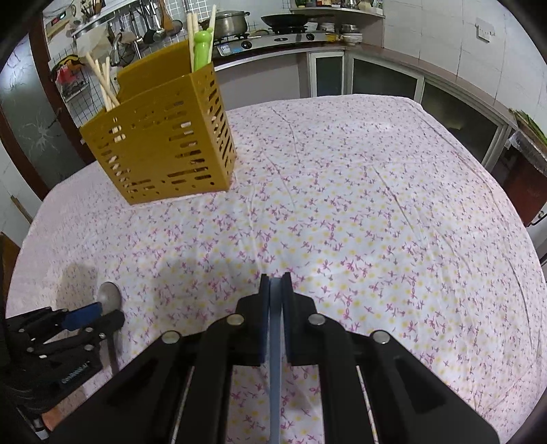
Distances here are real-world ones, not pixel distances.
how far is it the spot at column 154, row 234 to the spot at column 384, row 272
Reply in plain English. A straight line from the spot at column 154, row 234 to the spot at column 384, row 272 would be 219 mm long.
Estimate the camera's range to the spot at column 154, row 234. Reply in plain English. The camera sees the spot at column 154, row 234 at a depth of 197 mm.
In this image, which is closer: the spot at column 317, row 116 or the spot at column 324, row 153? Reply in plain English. The spot at column 317, row 116 and the spot at column 324, row 153 differ in depth, and the closer of them is the spot at column 324, row 153.
